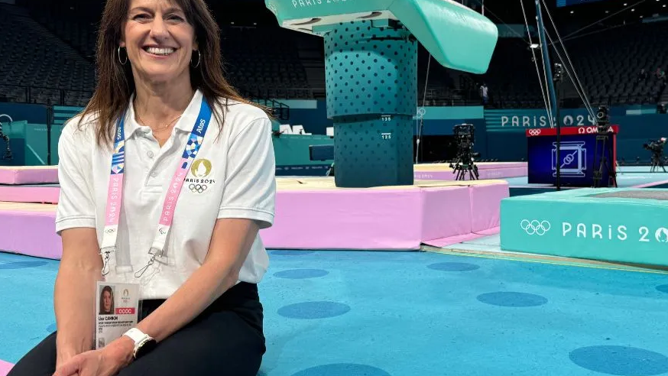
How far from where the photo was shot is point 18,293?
244cm

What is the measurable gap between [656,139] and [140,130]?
45.9 feet

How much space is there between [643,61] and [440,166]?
42.6 feet

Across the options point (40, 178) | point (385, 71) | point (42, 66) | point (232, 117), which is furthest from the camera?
point (42, 66)

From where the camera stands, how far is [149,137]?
1253mm

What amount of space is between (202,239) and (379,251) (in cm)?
208

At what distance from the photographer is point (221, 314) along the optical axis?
3.86ft

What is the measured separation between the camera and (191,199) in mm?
1169

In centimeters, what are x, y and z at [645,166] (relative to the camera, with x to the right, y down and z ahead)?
(661, -44, 1071)

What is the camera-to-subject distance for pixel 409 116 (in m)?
3.52

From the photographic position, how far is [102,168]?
1242 mm

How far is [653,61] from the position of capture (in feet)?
55.9

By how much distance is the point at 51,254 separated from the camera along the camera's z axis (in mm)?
3264

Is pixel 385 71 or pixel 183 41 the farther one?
pixel 385 71

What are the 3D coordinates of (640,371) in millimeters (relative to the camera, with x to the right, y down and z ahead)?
(769, 462, 1291)

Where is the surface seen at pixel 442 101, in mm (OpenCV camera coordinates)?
(3525, -2808, 16721)

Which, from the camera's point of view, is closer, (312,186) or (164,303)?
(164,303)

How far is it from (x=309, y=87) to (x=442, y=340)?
16758mm

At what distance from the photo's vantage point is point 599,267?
8.09 ft

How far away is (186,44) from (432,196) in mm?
2143

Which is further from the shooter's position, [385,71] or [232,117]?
[385,71]

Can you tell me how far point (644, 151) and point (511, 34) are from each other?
8.97 m

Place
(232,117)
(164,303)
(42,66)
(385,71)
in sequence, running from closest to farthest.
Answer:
1. (164,303)
2. (232,117)
3. (385,71)
4. (42,66)
